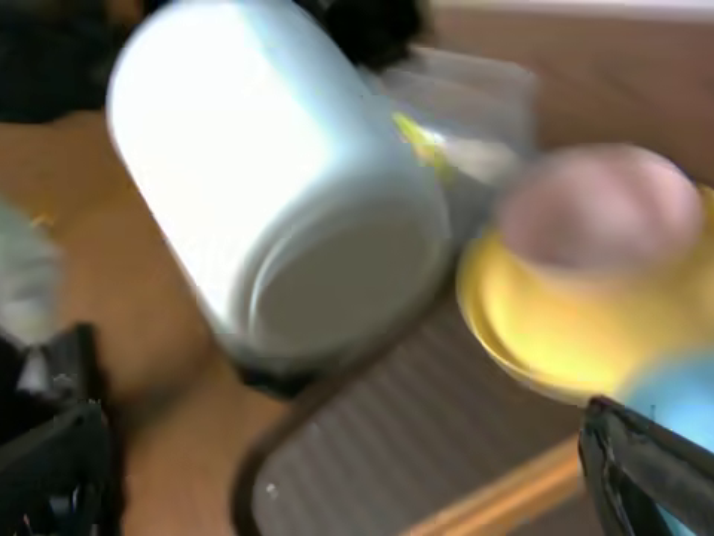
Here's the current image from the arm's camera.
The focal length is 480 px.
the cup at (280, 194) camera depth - 10.2cm
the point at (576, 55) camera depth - 52.4cm
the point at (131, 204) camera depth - 80.0cm
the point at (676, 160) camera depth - 38.2cm
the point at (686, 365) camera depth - 24.5cm
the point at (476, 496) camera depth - 29.1cm
